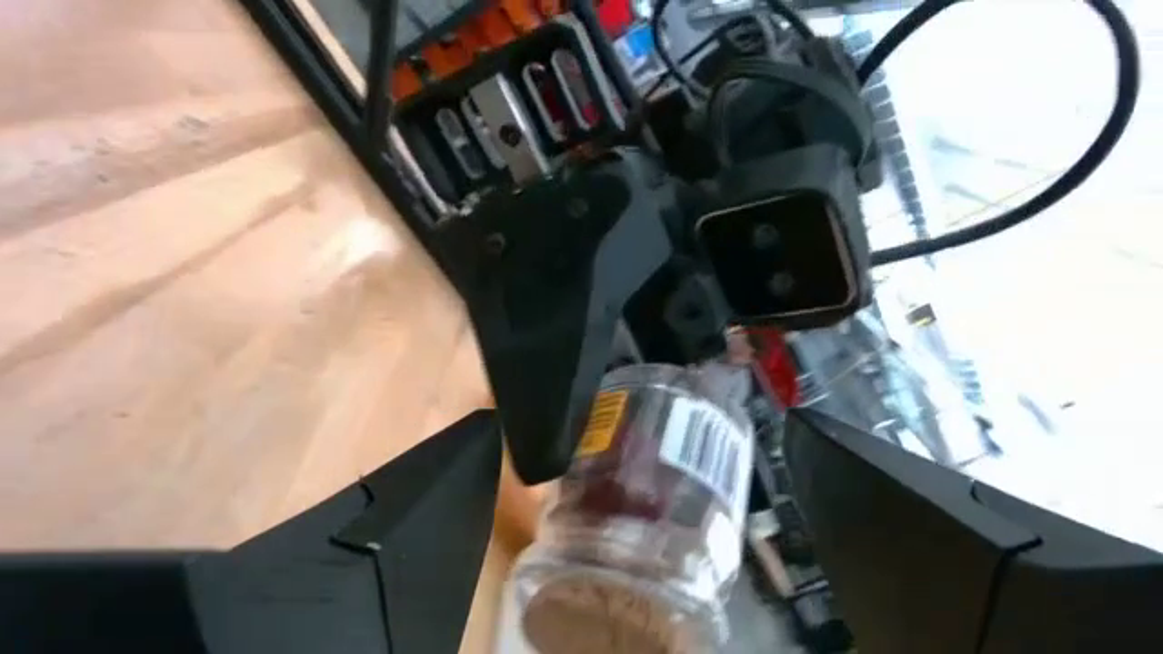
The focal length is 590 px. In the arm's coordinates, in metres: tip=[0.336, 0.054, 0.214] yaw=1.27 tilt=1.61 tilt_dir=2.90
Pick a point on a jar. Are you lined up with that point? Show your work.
Jar: pixel (640, 489)
Spot straight below the gripper: (571, 470)
Gap right in the picture ≈ 0.008 m
Gap up in the picture ≈ -0.004 m
Picture right, in the arm's axes = (cos(yaw), sin(yaw)) = (cos(1.27), sin(1.27)) = (0.296, 0.955)
Picture up, in the arm's axes = (-sin(yaw), cos(yaw)) = (-0.955, 0.296)
Move = gap right * picture right + gap up * picture up = 0.008 * (0.296, 0.955) + (-0.004) * (-0.955, 0.296) = (0.006, 0.006) m
Target = tip + move = (0.336, 0.054) + (0.006, 0.006) = (0.342, 0.060) m
Distance to move = sqrt(0.006^2 + 0.006^2) = 0.008 m
Lined up (within 0.02 m)? 0.008 < 0.02, so yes
